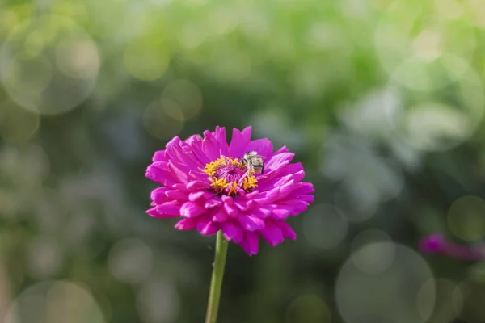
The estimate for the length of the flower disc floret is 0.9 inches.
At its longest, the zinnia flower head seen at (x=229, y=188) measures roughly 2.6 inches.
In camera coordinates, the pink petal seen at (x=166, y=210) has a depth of 11.9 inches.
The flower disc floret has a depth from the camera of 13.1 inches.
